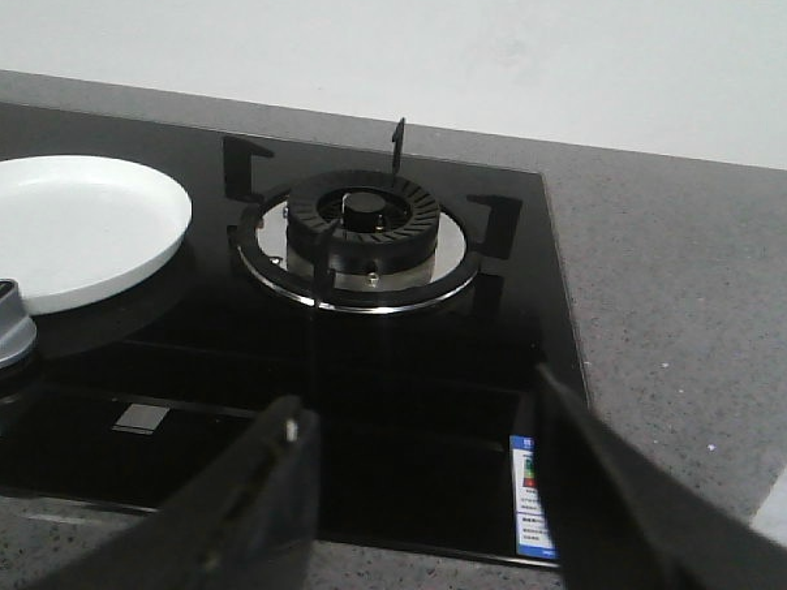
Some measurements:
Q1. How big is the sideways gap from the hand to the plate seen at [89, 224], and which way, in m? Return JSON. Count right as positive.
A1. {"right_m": -0.226}

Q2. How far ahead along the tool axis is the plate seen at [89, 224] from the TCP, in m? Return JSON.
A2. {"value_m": 0.325}

